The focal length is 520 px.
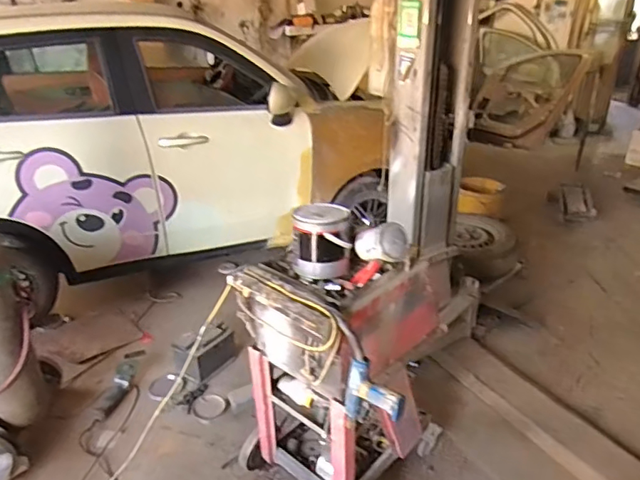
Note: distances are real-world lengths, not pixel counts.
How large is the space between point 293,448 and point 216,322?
705 millimetres

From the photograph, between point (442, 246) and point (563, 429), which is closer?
point (563, 429)

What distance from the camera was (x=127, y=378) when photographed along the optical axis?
2257mm

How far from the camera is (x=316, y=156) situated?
111.59 inches

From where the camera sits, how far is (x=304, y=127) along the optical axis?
9.068 ft

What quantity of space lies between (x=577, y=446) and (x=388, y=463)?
73.9 cm

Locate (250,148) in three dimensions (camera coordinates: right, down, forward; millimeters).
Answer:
(-367, -484, 2749)

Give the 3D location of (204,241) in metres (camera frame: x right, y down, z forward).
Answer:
(-0.639, 0.010, 2.872)

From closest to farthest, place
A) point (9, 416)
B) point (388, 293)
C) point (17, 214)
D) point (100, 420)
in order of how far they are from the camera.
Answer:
point (388, 293)
point (9, 416)
point (100, 420)
point (17, 214)

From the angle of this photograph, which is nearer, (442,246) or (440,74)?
(440,74)

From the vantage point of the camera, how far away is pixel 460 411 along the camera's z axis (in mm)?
2180

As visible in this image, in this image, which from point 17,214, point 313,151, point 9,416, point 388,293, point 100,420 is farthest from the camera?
point 313,151

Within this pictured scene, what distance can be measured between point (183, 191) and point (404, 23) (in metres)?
1.370

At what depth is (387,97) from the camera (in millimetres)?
2194

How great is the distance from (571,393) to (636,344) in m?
0.571

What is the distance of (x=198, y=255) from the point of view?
9.580ft

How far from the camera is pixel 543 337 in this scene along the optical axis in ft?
8.262

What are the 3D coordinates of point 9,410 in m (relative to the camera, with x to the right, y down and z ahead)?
(-1.116, 0.614, 1.870)

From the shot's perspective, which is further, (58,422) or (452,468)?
(58,422)

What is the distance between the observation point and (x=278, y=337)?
5.037 ft

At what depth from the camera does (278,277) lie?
1.357 m

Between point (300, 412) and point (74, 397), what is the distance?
1.165 metres

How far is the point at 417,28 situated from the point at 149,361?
1.846 meters
